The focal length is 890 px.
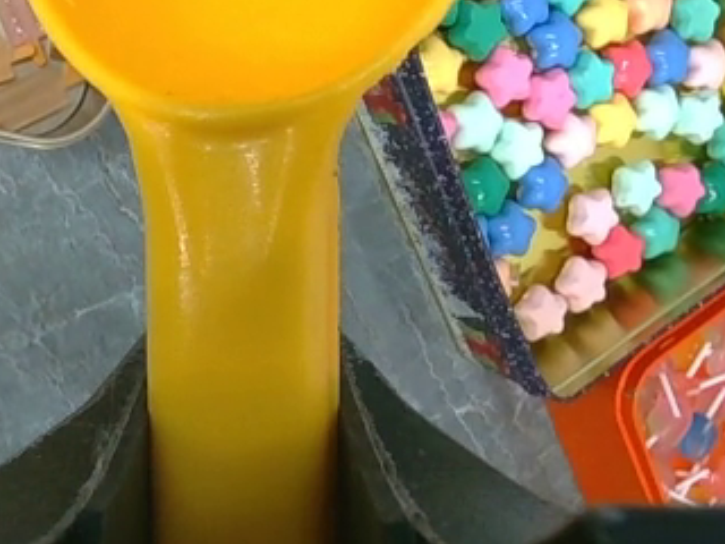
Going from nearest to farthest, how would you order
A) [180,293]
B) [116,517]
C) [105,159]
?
[116,517] < [180,293] < [105,159]

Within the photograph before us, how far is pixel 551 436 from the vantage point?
42.3 centimetres

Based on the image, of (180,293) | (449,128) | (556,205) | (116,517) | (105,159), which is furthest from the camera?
(556,205)

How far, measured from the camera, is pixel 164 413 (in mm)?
103

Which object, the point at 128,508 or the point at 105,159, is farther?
the point at 105,159

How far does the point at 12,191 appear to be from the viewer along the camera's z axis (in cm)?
29.0

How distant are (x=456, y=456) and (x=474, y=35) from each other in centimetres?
26.6

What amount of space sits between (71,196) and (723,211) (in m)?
0.292

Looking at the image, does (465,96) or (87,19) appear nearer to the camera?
(87,19)

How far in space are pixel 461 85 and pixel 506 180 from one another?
43 mm

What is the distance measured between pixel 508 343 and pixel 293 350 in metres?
0.244

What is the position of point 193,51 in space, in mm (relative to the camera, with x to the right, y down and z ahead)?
(-19, -25, 97)

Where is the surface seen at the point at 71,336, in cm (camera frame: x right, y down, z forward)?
(-10.4, 2.3, 30.9)

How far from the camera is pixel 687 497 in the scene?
0.456 m

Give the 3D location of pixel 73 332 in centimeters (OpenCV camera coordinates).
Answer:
(-10.4, 2.2, 30.9)

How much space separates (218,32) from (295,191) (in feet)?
0.066

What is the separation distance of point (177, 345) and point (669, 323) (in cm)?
30.3

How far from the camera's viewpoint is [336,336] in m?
0.111

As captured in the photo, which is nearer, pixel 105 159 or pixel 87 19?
pixel 87 19

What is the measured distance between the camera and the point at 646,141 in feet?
1.318

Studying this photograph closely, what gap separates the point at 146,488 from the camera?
10.0cm

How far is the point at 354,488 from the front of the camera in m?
0.095

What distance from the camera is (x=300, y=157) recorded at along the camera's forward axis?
0.330 ft
